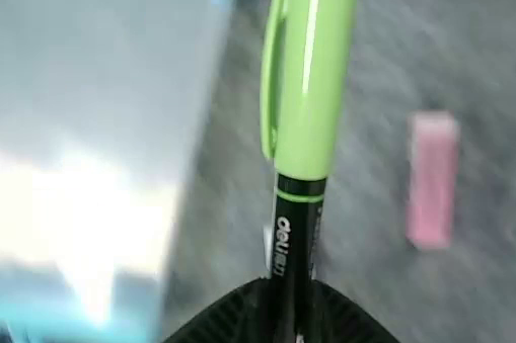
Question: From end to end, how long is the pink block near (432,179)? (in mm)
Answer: 65 mm.

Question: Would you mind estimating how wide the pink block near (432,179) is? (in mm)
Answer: 22 mm.

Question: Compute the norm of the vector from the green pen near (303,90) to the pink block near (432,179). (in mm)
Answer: 127 mm.

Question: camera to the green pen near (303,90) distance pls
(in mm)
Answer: 100 mm.

